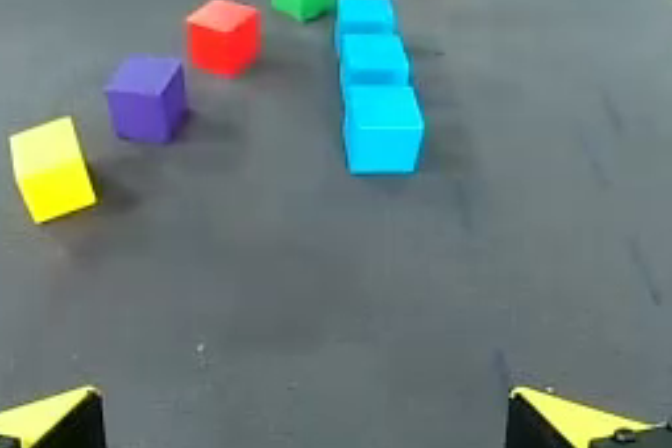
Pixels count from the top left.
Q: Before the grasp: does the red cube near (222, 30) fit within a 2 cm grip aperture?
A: no
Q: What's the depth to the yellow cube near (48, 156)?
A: 21.2 cm
